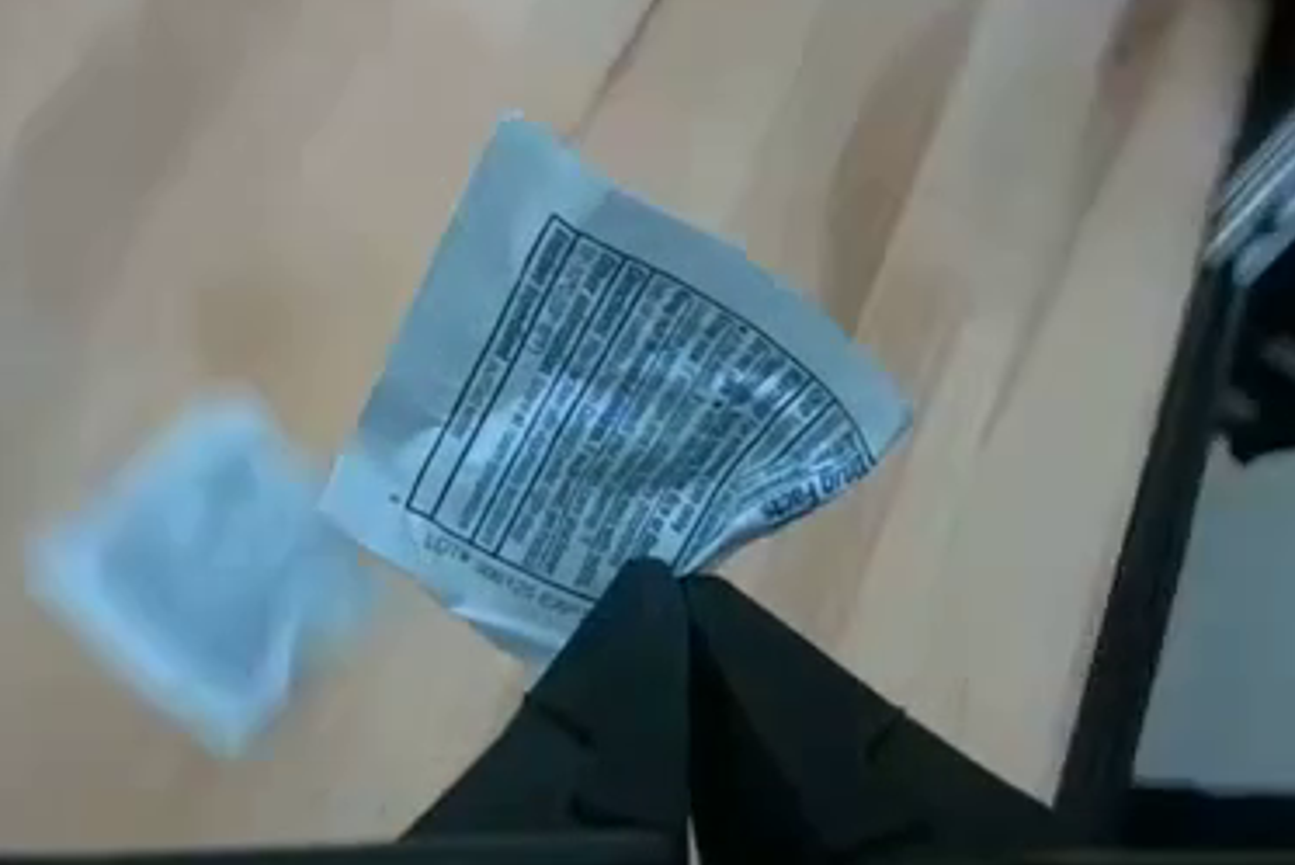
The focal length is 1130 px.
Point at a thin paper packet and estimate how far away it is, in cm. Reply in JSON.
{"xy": [623, 411], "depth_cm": 10.3}
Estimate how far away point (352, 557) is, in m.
0.221
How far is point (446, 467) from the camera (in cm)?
10.9
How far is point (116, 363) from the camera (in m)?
0.212
